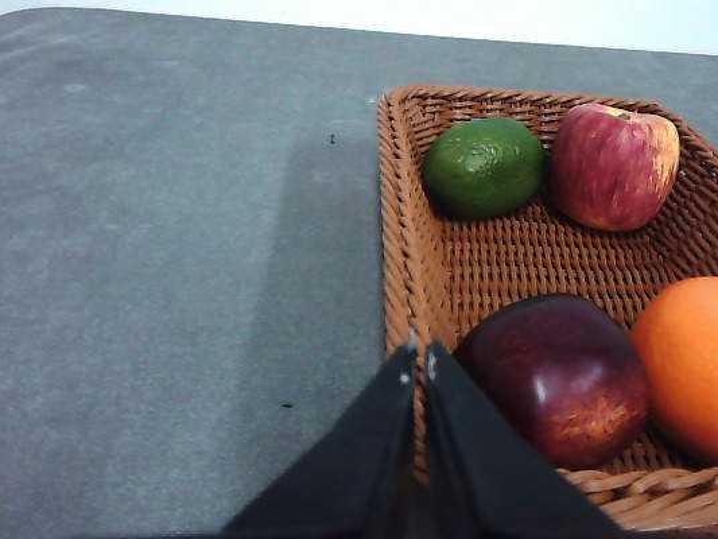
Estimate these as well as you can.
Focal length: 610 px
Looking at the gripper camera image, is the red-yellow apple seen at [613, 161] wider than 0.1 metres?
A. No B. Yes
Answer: A.
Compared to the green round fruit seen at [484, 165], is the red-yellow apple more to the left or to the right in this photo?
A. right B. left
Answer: A.
